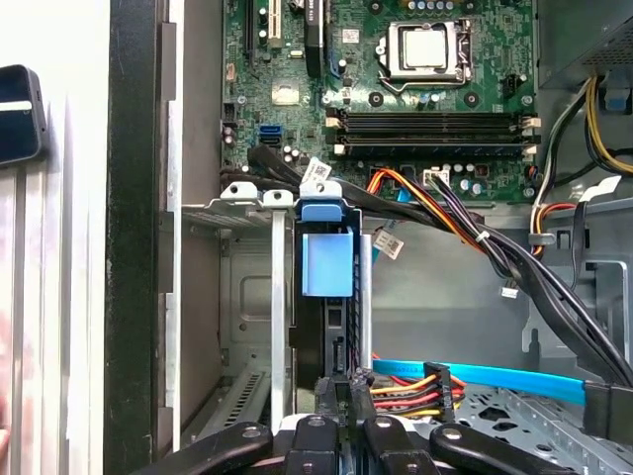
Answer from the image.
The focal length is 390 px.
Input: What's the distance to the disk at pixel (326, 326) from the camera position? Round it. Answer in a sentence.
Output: The disk at pixel (326, 326) has a depth from the camera of 7 inches.
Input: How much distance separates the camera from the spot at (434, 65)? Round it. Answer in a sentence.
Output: The spot at (434, 65) lies at roughly 12 inches from the camera.
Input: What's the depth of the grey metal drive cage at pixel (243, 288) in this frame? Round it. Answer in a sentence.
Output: Measured from the camera, the grey metal drive cage at pixel (243, 288) is 12 inches away.
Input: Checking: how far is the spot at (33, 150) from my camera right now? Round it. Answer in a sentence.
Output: The distance from the camera to the spot at (33, 150) is 12 inches.
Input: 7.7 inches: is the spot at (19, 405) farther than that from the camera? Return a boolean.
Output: True
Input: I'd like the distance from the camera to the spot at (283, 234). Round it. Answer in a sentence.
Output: The spot at (283, 234) appears at a camera distance of 7 inches.
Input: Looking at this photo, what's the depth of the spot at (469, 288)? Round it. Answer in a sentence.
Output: In camera coordinates, the spot at (469, 288) has a depth of 13 inches.
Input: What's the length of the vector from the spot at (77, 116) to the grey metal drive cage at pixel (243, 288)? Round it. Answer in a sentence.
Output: A straight line from the spot at (77, 116) to the grey metal drive cage at pixel (243, 288) would be 8 inches long.
